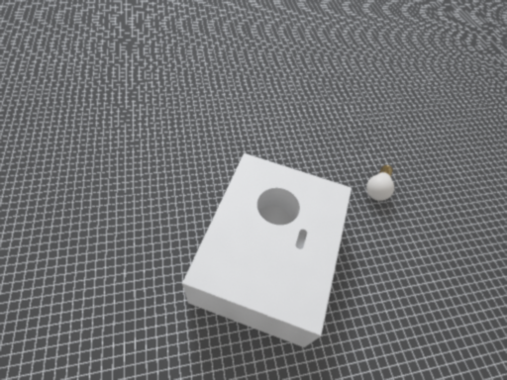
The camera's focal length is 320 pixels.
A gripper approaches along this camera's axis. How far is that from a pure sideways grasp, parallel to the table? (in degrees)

56

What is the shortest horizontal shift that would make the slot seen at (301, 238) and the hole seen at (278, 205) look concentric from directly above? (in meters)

0.038

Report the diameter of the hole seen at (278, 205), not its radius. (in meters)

0.040

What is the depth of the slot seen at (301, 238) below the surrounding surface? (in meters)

0.009

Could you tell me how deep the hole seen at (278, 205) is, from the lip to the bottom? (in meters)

0.035

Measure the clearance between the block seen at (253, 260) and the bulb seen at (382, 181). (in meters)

0.049

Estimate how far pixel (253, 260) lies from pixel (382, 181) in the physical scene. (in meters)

0.186

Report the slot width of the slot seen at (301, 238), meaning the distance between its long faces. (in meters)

0.007

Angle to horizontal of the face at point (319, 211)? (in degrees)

0

